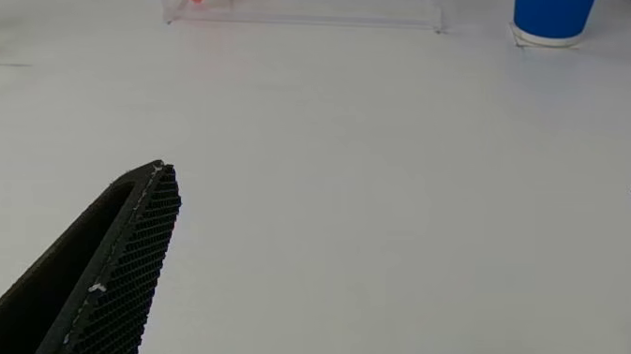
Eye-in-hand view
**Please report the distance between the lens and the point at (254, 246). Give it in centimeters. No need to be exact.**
31 centimeters

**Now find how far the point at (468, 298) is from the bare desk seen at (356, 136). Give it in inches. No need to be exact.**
6 inches

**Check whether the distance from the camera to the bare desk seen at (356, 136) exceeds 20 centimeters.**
yes

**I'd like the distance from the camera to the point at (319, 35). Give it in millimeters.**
510 millimeters

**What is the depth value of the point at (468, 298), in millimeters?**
278 millimeters

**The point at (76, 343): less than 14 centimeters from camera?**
yes

